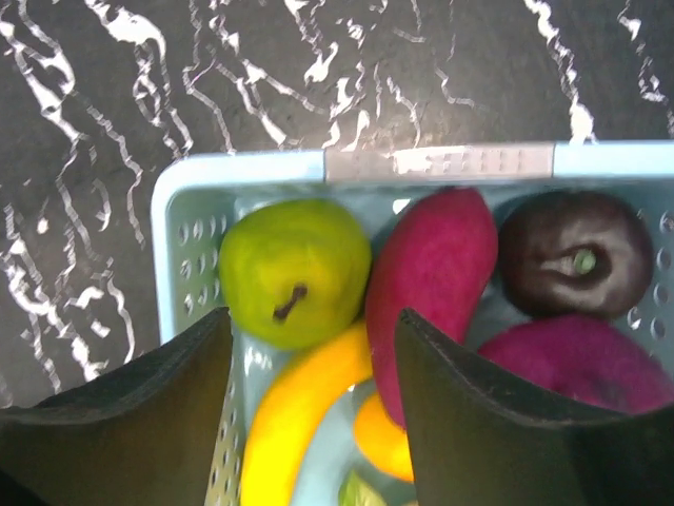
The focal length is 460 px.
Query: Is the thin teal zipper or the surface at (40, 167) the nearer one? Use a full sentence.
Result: I can't spot any thin teal zipper.
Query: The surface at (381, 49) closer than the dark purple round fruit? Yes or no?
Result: No
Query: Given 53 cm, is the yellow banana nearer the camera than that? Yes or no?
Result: Yes
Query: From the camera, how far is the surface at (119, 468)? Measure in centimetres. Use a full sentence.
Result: The distance from the camera to the surface at (119, 468) is 6.3 cm.
